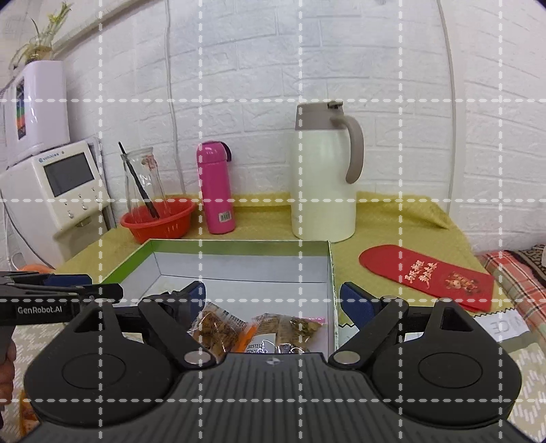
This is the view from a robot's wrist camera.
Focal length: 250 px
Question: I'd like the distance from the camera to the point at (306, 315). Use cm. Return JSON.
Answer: {"value_cm": 28.9}

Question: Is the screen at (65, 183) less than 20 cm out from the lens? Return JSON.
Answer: {"value": false}

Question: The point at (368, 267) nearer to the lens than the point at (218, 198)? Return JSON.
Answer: {"value": true}

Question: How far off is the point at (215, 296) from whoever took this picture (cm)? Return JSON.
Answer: {"value_cm": 33.5}

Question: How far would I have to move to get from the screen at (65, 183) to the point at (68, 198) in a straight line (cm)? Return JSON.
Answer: {"value_cm": 4.4}

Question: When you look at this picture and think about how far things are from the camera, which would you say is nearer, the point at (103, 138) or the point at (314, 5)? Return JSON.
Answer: {"value": "point at (314, 5)"}

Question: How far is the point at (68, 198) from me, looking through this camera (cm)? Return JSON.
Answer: {"value_cm": 50.7}

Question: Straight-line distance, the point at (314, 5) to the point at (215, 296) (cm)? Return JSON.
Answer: {"value_cm": 59.8}

